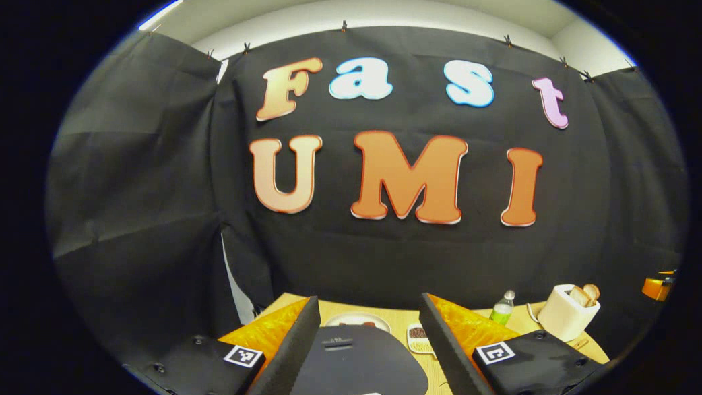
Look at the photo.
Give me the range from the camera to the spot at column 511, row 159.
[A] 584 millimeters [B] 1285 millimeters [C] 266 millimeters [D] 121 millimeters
A
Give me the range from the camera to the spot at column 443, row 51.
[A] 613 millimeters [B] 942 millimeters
A
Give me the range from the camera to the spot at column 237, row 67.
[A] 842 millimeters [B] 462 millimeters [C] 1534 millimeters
A
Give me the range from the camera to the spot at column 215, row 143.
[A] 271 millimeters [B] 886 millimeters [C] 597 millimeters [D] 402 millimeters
B
